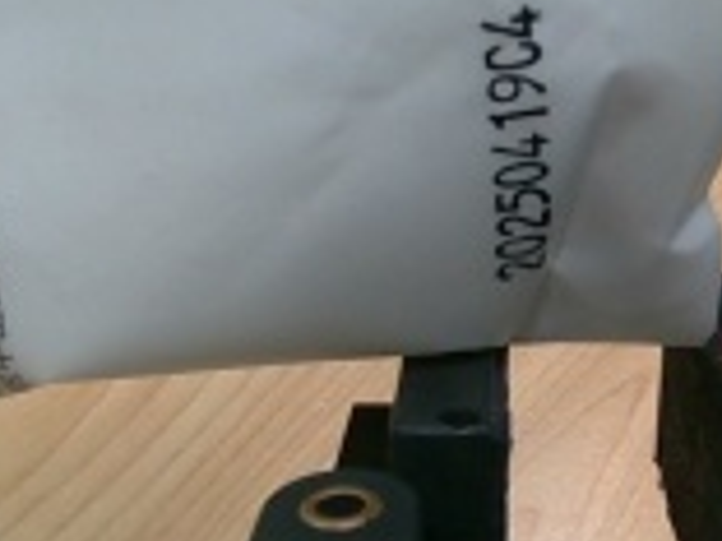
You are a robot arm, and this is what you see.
I need to know: is pixel (90, 418) nearer the camera than the white packet at (201, 39) is? Yes or no?
no
Which one is less deep in the scene, pixel (6, 113) or pixel (682, 436)?
pixel (6, 113)
Relative to the camera, is pixel (289, 469) nearer than pixel (242, 43)? Yes or no?
no
What distance separates pixel (62, 362) from pixel (16, 492) in cm? No need to be exact. Write numbers in words.
eighteen centimetres
From the camera, how far is pixel (62, 362) in cm? No need to be exact. Write numbers in words.
seven centimetres
Give the 3D distance separating pixel (289, 469) and pixel (242, 43). (Unit: cm) No need to be exact. Write numbers in words.
seventeen centimetres
